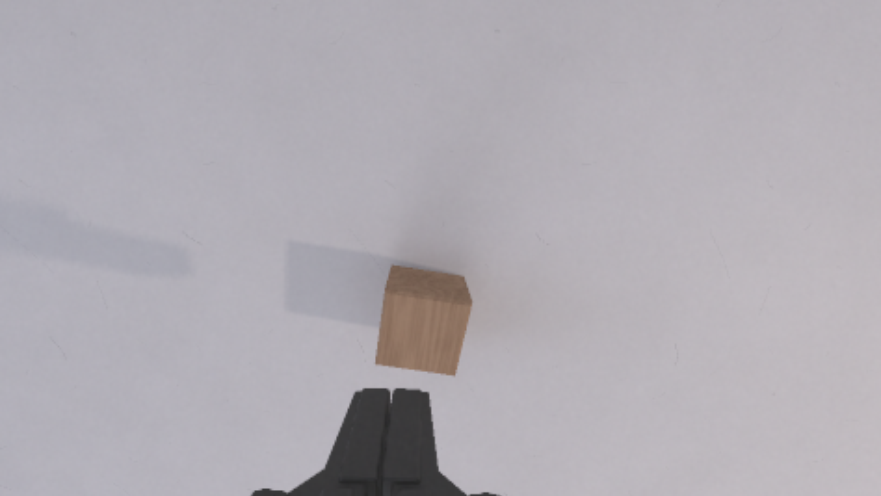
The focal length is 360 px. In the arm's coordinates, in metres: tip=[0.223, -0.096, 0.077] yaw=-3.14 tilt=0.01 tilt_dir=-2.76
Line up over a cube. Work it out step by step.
Cube: at (422, 320)
Where the gripper would land: (399, 342)
Error right in the picture ~ 0.009 m
Error up in the picture ~ 0.011 m
Picture right, in the arm's axes = (cos(yaw), sin(yaw)) = (cos(-3.14), sin(-3.14)) = (-1.000, -0.002)
Picture up, in the arm's axes = (-sin(yaw), cos(yaw)) = (0.002, -1.000)
Move = error right * picture right + error up * picture up = 0.009 * (-1.000, -0.002) + 0.011 * (0.002, -1.000) = (-0.009, -0.011) m
Goal = tip + move = (0.223, -0.096) + (-0.009, -0.011) = (0.214, -0.107) m
Length of the move = sqrt((-0.009)**2 + (-0.011)**2) = 0.014 m
Lined up already (within 0.02 m)? 0.014 < 0.02, so yes
